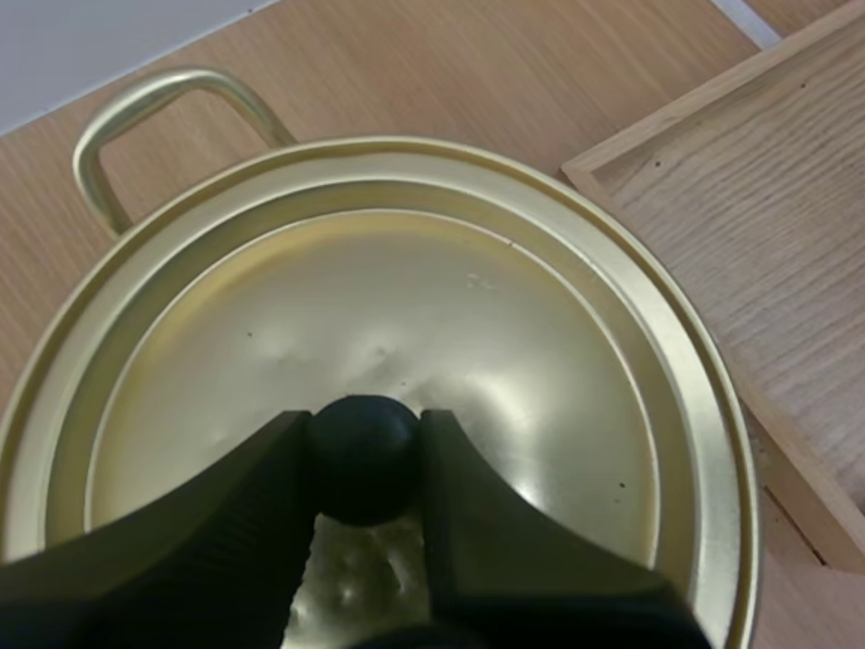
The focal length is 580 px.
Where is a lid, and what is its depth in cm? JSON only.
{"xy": [509, 337], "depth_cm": 14.3}
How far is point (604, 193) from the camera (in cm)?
20.9
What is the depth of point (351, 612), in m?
0.122
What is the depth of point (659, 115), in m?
0.217
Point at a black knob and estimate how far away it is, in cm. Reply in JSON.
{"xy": [363, 452], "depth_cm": 11.1}
